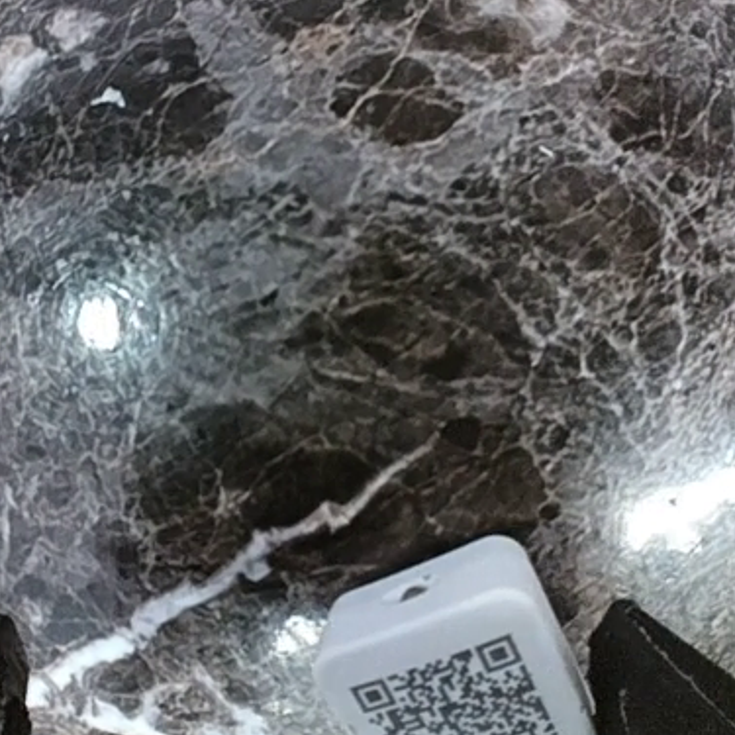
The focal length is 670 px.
The side offset from the fingertips to the remote at (443, 661) works out to 2 cm to the right.
To grasp the QR-code label at (471, 708), the jaws have to slide right.
